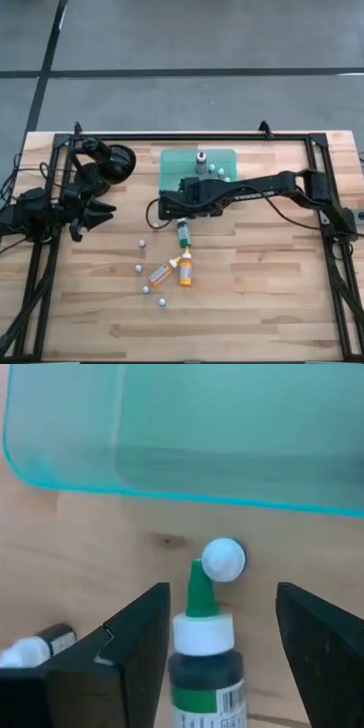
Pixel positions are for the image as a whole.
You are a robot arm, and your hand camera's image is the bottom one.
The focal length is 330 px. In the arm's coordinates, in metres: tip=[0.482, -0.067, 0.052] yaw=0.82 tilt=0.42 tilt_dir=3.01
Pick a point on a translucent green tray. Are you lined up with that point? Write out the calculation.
Translucent green tray: at (261, 460)
Where the gripper would land: (250, 581)
Error right in the image ≈ 0.005 m
Error up in the image ≈ 0.059 m
Image right, in the arm's axes = (cos(yaw), sin(yaw)) = (cos(0.82), sin(0.82)) = (0.682, 0.731)
Image up, in the arm's axes = (-sin(yaw), cos(yaw)) = (-0.731, 0.682)
Move = error right × image right + error up × image up = 0.005 × (0.682, 0.731) + 0.059 × (-0.731, 0.682) = (-0.040, 0.044) m
Goal = tip + move = (0.482, -0.067) + (-0.040, 0.044) = (0.442, -0.023) m
Distance to move = √((-0.040)² + 0.044²) = 0.059 m
Lined up (within 0.02 m)? 0.059 ≥ 0.02, so no
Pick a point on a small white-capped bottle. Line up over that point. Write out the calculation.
Small white-capped bottle: at (223, 558)
Where the gripper would land: (250, 581)
Error right in the image ≈ -0.009 m
Error up in the image ≈ 0.012 m
Image right, in the arm's axes = (cos(yaw), sin(yaw)) = (cos(0.82), sin(0.82)) = (0.682, 0.731)
Image up, in the arm's axes = (-sin(yaw), cos(yaw)) = (-0.731, 0.682)
Move = error right × image right + error up × image up = -0.009 × (0.682, 0.731) + 0.012 × (-0.731, 0.682) = (-0.015, 0.002) m
Goal = tip + move = (0.482, -0.067) + (-0.015, 0.002) = (0.467, -0.065) m
Distance to move = √((-0.015)² + 0.002²) = 0.015 m
Already lined up (within 0.02 m)? 0.015 < 0.02, so yes
